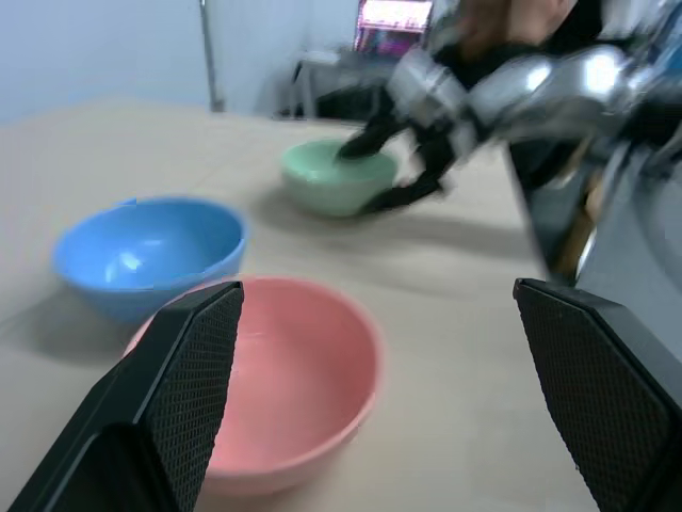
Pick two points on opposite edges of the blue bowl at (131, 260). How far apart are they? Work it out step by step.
True span: about 13.1 cm
Endpoints: (75, 289), (232, 210)
Apparent span = sqrt((232 - 75)^2 + (289 - 210)^2) = 176 px
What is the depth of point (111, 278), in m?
0.332
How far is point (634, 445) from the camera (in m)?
0.062
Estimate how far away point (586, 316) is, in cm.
7.4
